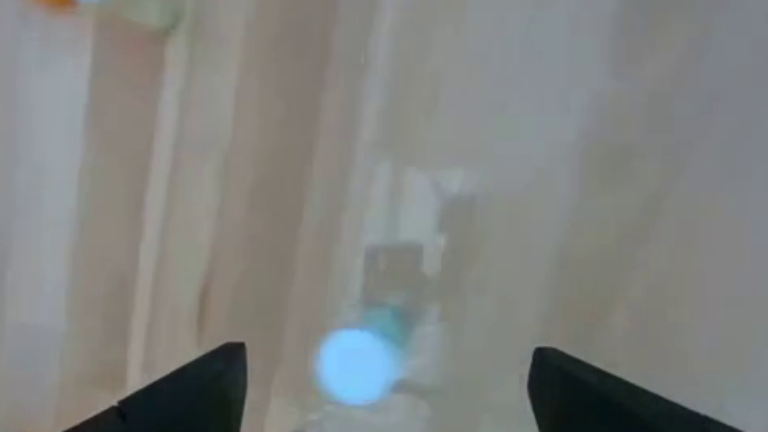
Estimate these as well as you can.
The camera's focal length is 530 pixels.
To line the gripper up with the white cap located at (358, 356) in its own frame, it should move 1 cm to the left and 3 cm down.
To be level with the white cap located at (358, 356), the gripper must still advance 6 cm.
